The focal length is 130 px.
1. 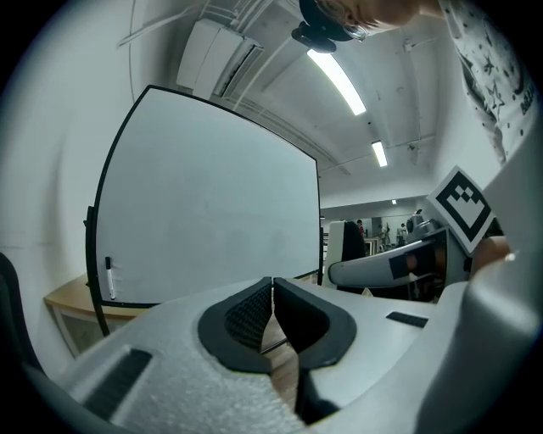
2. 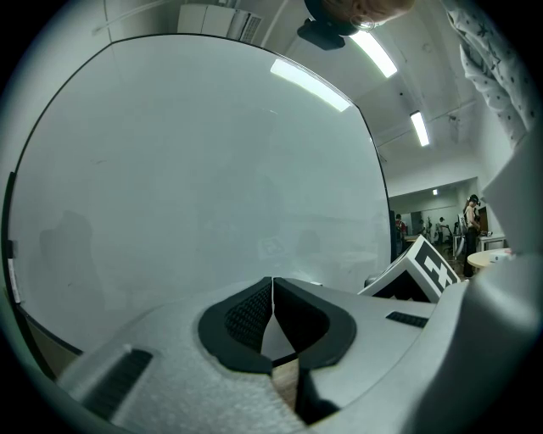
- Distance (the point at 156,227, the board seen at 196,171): 9 centimetres.
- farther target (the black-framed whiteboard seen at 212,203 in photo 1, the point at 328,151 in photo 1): The point at 328,151 in photo 1.
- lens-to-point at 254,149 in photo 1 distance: 62 centimetres.
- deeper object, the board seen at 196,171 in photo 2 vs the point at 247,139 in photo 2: The point at 247,139 in photo 2.
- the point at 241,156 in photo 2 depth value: 18 centimetres.
